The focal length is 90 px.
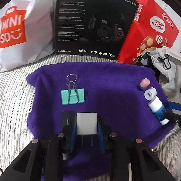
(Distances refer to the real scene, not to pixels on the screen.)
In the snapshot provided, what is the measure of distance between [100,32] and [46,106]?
229mm

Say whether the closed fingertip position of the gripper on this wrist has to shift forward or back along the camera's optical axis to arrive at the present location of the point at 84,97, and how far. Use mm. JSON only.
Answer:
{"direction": "forward", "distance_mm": 33}

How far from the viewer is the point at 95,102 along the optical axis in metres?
0.169

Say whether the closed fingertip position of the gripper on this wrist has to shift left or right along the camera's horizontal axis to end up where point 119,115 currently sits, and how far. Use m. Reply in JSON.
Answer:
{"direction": "right", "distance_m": 0.065}

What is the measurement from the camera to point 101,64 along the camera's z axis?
196mm

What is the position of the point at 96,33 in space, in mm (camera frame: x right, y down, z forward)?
(18, -162, 204)

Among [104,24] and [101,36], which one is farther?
[101,36]

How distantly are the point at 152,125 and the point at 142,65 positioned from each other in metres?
0.225

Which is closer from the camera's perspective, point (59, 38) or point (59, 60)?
point (59, 38)

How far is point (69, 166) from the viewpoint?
0.090 metres

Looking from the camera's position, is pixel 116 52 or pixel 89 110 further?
pixel 116 52

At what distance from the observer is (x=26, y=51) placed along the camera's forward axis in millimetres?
156

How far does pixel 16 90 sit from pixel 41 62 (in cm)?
11.2

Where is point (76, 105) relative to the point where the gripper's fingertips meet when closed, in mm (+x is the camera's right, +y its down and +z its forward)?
(-21, -17, 29)

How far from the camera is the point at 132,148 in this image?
0.060 meters

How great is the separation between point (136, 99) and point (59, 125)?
0.618ft

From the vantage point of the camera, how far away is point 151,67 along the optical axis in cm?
26.9

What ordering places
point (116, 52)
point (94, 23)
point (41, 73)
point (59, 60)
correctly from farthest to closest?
point (116, 52)
point (59, 60)
point (94, 23)
point (41, 73)

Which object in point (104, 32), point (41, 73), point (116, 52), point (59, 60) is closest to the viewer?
point (41, 73)

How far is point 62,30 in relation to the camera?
0.184 metres

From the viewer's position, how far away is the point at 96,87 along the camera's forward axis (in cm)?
19.1

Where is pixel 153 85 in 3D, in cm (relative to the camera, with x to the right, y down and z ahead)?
(21.1, -2.2, 22.8)

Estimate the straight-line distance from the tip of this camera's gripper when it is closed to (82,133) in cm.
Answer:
3.0

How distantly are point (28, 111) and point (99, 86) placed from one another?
165 millimetres

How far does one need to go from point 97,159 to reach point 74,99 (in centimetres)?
11.4

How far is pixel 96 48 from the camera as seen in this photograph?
0.803 ft

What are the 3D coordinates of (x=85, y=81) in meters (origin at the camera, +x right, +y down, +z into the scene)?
(-0.010, -0.021, 0.194)
